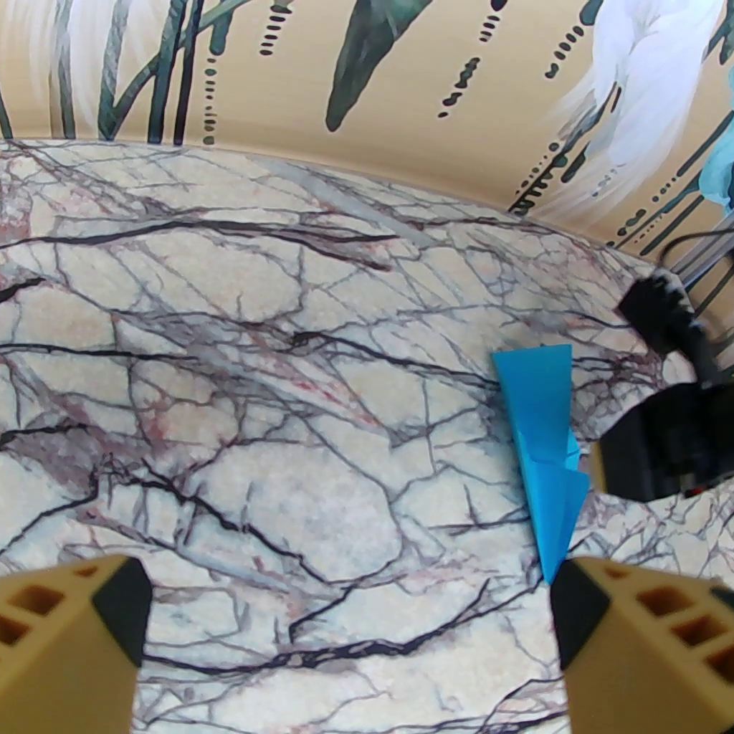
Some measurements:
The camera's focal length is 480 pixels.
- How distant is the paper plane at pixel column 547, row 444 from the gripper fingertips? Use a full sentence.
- The separation between the fingertips and the paper plane at pixel column 547, row 444 measures 12.0 in.
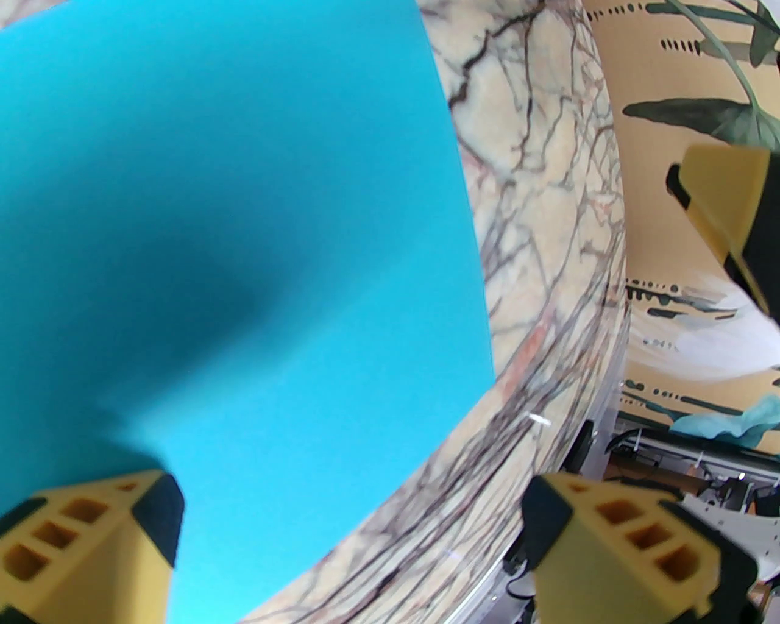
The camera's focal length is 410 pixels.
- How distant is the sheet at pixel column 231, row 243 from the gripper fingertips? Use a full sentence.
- The separation between the fingertips and the sheet at pixel column 231, row 243 measures 2.5 in.
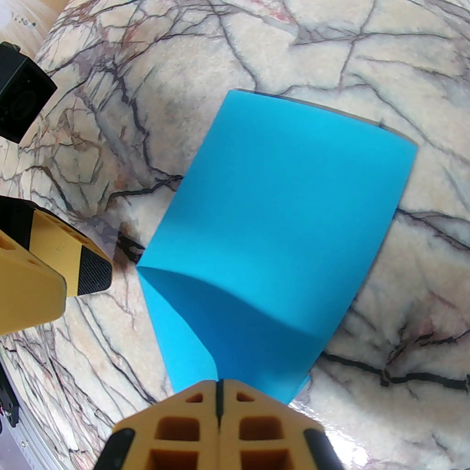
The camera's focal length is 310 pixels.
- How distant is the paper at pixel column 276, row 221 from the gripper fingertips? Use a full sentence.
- The separation between the fingertips and the paper at pixel column 276, row 221 measures 2.8 in.
